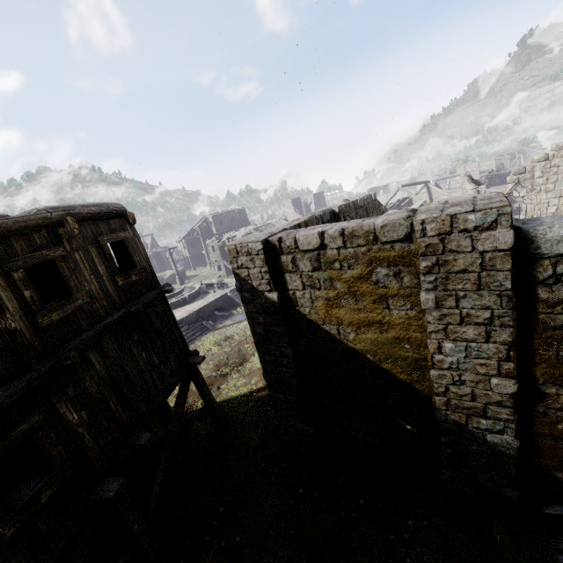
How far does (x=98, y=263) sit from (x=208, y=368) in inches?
453

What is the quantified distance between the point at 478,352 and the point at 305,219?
19.4 feet

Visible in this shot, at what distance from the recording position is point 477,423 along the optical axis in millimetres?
5531

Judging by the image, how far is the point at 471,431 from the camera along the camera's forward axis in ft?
18.6

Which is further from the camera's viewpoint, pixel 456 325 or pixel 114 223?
pixel 114 223

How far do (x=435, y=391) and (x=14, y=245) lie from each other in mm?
8977

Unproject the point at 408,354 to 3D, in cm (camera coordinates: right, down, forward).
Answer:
(274, 158, 607)

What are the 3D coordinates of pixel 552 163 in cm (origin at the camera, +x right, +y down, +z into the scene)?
(1681, -733, 1744)

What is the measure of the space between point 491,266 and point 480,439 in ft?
11.9

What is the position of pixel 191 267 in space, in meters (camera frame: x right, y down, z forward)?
(-16.97, -2.57, 52.97)

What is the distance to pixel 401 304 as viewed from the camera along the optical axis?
579cm

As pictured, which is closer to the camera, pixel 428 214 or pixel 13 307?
pixel 428 214

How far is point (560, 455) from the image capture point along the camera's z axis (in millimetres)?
5215

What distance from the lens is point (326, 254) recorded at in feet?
20.5

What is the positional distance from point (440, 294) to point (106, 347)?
7.64 meters

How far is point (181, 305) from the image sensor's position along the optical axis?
26.3 meters

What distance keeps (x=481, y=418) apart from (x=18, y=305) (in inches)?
363

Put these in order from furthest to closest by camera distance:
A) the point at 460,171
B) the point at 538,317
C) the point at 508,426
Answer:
the point at 460,171 → the point at 508,426 → the point at 538,317

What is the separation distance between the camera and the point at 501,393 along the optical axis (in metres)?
5.04

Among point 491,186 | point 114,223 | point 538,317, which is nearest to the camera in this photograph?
point 538,317

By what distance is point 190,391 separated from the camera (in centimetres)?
1556

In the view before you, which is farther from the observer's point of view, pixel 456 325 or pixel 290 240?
pixel 290 240

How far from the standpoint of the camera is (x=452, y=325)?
509 centimetres
